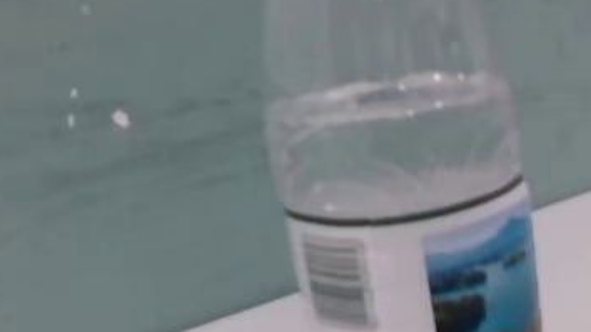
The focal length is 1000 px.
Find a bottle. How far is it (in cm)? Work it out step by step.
Position in the image: (391, 124)
Edges: (286, 209), (520, 162)
Size in pixels = √((520 − 286)² + (209 − 162)²) = 239 px
Real size ≈ 6.0 cm
Depth = focal length × real size ÷ size in pixels = 1000 × 6.0 ÷ 239 = 25.1 cm
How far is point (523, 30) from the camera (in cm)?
63.0
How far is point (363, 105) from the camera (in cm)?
24.1
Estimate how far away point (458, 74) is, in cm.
24.4
